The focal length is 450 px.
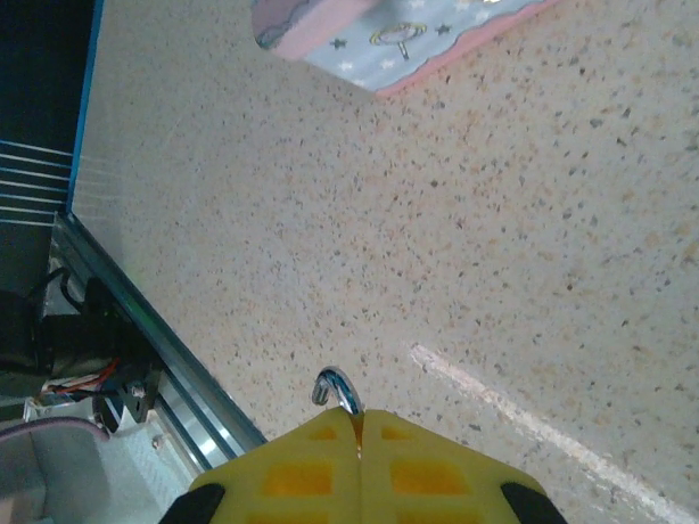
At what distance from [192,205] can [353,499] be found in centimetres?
35.0

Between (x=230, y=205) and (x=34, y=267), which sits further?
(x=34, y=267)

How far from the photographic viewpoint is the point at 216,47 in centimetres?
35.8

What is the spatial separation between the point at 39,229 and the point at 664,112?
770mm

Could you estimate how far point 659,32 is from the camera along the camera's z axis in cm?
15.0

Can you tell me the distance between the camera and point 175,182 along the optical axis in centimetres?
39.8

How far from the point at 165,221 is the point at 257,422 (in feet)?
0.694

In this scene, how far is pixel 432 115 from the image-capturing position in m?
0.213

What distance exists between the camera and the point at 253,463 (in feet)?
0.229

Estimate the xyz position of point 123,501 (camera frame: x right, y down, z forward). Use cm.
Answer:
(-23.1, 24.6, 45.1)

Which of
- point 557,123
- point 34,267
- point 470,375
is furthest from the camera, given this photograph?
point 34,267

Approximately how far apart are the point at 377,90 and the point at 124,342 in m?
0.361

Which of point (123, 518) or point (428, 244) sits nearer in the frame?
point (428, 244)

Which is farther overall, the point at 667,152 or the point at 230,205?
the point at 230,205

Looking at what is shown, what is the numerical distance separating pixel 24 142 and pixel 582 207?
28.25 inches

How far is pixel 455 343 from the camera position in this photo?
0.199 m

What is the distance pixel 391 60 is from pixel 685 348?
0.519 ft

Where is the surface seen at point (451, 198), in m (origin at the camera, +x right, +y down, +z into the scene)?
(0.047, -0.029, 0.203)

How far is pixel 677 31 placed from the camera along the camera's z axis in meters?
0.146

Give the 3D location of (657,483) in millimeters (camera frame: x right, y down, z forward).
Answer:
(102, 73, 144)

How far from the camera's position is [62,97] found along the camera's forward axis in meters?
0.628

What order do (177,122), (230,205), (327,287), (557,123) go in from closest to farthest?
1. (557,123)
2. (327,287)
3. (230,205)
4. (177,122)

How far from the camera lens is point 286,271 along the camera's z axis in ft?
0.933
